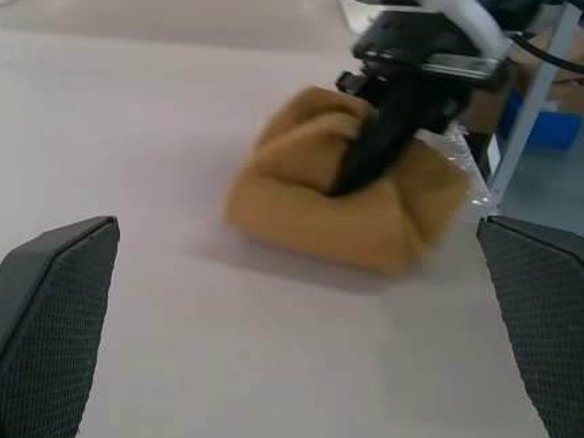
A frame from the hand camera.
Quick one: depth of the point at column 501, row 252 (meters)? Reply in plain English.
0.097 meters.
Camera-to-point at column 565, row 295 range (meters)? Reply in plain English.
Close to 0.080 meters.
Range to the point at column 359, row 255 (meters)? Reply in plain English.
0.230 meters or so.
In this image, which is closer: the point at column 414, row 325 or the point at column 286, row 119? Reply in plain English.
It looks like the point at column 414, row 325 is nearer.
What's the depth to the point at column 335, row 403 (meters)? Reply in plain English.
Its depth is about 0.179 meters.
